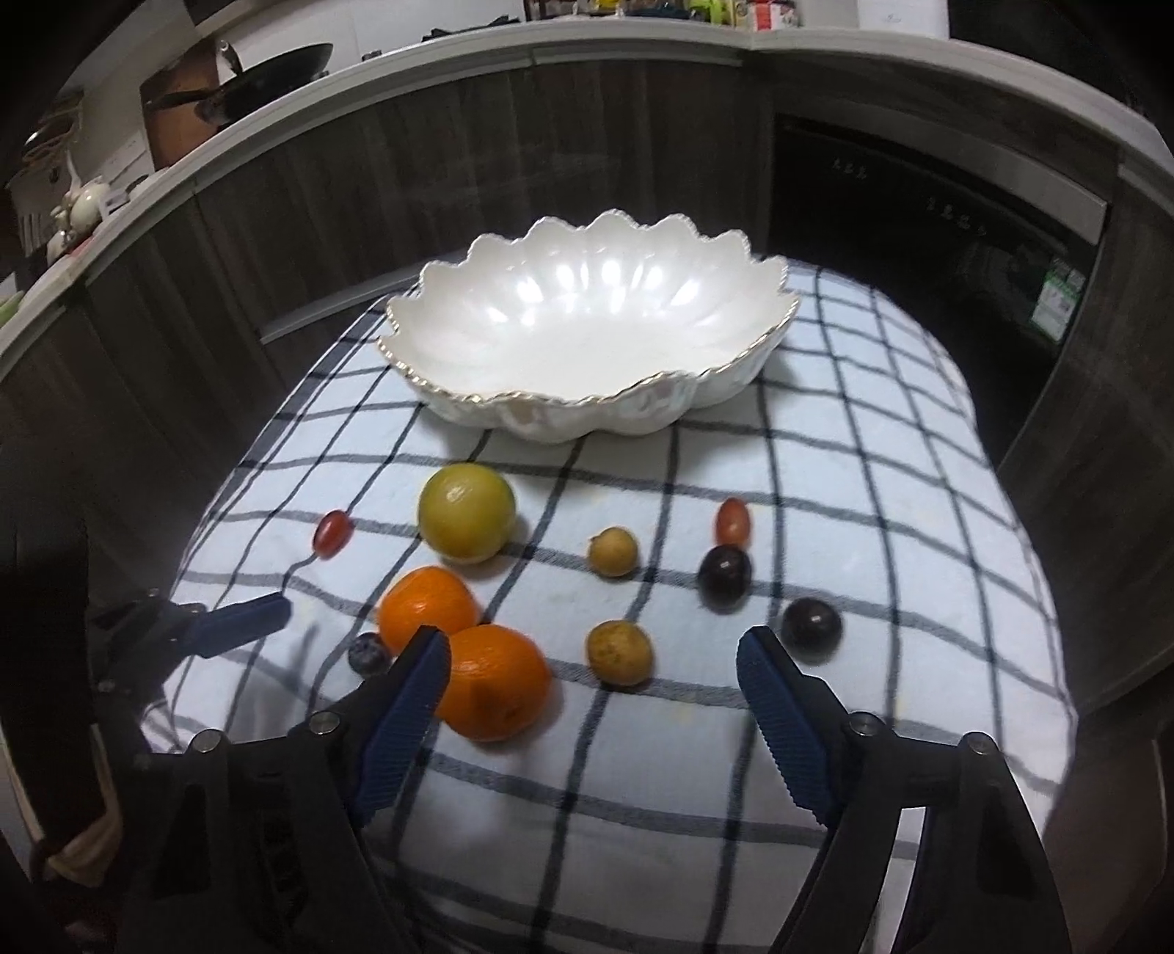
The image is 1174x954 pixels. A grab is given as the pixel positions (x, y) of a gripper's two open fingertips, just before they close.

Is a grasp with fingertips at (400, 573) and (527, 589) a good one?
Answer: No

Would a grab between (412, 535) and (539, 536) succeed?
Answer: Yes

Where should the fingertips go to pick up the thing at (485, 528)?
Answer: [[403, 531], [553, 537]]

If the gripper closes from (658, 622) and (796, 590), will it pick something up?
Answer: No

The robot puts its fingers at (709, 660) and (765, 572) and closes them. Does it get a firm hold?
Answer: No

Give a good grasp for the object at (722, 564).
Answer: [[674, 567], [769, 595]]

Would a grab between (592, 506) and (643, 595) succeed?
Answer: No

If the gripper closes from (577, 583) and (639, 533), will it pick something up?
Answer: Yes

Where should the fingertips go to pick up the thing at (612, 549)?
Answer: [[560, 547], [672, 568]]

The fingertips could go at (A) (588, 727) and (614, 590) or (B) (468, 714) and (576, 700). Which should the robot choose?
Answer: A

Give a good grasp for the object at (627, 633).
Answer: [[561, 665], [679, 649]]

